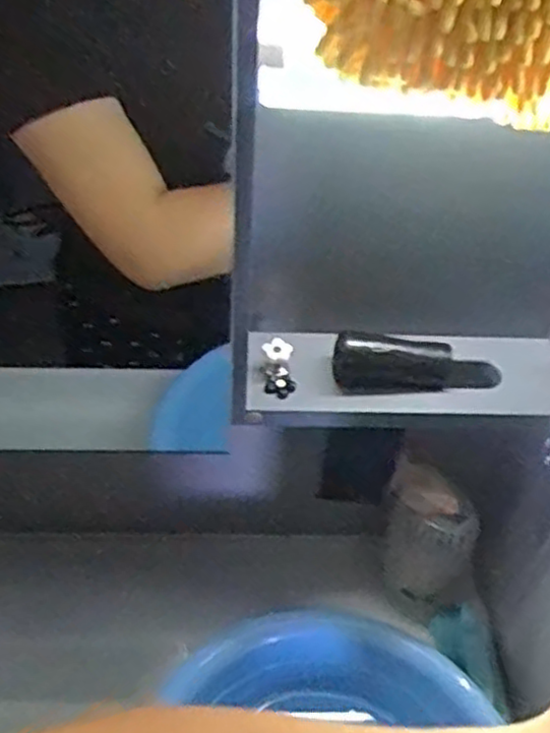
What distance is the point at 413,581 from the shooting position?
800mm

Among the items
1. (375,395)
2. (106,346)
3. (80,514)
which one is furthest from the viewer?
(106,346)

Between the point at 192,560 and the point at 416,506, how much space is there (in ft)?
1.000

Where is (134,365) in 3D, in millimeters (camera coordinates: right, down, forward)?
(-220, -1, 1157)

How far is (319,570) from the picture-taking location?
2.989 feet

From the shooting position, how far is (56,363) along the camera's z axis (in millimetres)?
1207

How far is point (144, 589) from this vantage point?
90.6 centimetres

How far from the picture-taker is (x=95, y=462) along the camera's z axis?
81.9 cm

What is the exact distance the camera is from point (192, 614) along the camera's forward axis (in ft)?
3.031

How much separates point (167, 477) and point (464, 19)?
61.9 centimetres

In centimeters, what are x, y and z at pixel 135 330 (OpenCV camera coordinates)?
(-21.1, -5.4, 111.7)

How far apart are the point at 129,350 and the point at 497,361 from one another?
0.678 meters

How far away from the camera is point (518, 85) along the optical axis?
348 mm

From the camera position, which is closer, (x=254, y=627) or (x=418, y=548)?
(x=254, y=627)

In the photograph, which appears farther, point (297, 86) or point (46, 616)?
point (46, 616)

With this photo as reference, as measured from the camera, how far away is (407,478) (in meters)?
0.728

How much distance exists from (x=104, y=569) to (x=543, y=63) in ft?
2.446

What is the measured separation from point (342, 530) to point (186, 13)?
1.948 feet

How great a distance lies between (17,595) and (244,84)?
28.63 inches

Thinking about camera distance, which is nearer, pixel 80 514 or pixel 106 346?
pixel 80 514

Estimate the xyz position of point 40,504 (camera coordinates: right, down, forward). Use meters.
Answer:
(-0.269, 0.159, 0.845)

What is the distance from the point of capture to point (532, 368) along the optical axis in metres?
0.592

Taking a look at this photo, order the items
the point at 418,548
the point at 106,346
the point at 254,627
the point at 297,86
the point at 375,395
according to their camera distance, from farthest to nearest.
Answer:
the point at 106,346 → the point at 418,548 → the point at 254,627 → the point at 375,395 → the point at 297,86
